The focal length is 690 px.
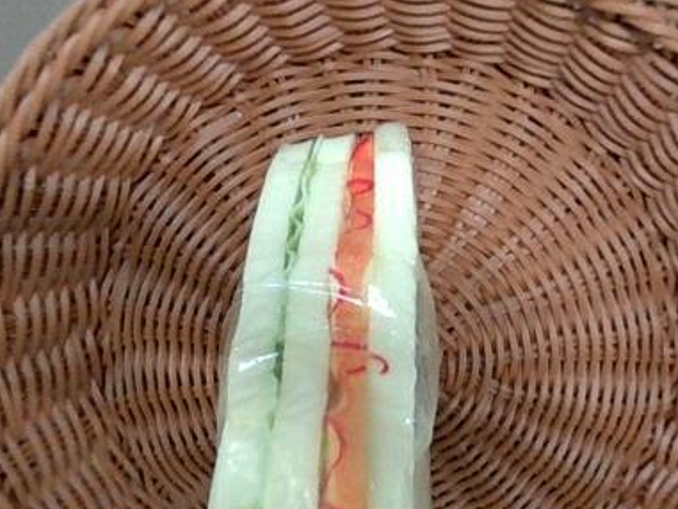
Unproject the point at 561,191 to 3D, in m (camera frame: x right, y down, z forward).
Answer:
(0.080, -0.023, 0.243)

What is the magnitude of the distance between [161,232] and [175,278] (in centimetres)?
1.8

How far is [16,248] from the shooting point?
236mm

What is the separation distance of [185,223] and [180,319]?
36 millimetres

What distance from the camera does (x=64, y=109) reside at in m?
0.223

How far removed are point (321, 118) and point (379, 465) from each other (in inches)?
5.25

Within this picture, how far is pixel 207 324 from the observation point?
0.265 meters

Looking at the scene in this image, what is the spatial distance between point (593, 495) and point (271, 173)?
171 mm

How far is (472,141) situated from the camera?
0.246 metres

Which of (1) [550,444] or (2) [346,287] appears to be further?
(1) [550,444]

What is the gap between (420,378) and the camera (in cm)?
18.2

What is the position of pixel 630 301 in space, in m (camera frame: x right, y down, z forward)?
(0.107, 0.017, 0.245)

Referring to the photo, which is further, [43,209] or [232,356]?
[43,209]

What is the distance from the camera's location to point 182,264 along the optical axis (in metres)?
0.262

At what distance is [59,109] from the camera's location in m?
0.222

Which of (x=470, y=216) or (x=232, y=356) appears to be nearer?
(x=232, y=356)

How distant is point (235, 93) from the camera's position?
253 millimetres

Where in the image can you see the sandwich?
(321, 410)

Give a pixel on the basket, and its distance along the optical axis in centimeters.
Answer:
(666, 228), 23.9 centimeters
